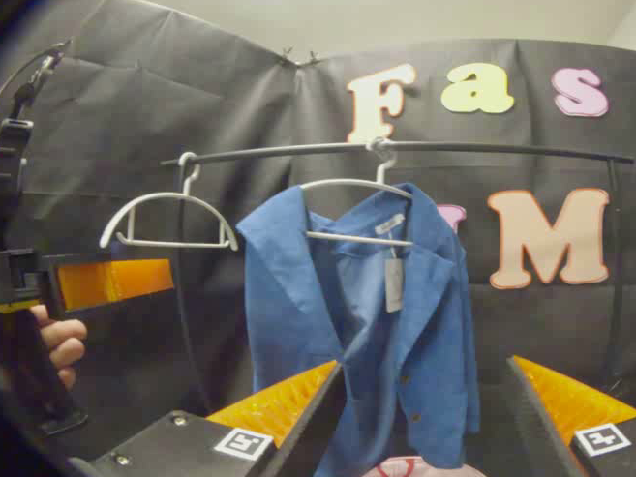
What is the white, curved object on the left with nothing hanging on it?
A clothes hanger

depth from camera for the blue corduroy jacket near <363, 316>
Approximately 444 mm.

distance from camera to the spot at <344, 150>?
The camera is 499 mm from the spot at <344, 150>.

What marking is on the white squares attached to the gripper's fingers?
They have black square tag patterns printed on them.

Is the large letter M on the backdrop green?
No, it's peach with an orange edge

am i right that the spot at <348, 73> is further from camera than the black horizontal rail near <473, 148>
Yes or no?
yes

